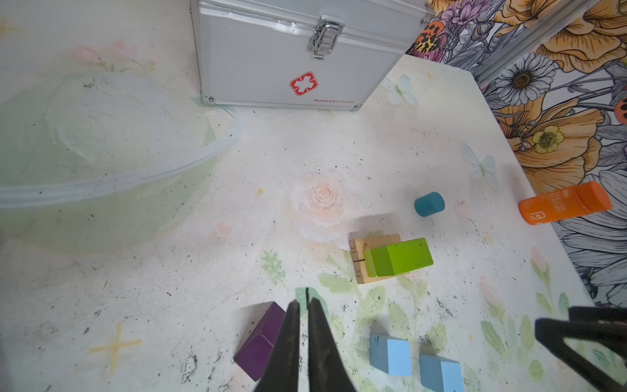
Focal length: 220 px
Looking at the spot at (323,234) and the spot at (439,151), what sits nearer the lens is the spot at (323,234).
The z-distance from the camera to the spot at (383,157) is 374mm.
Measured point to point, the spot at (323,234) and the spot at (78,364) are 236mm apart.
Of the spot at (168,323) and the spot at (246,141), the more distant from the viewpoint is the spot at (246,141).
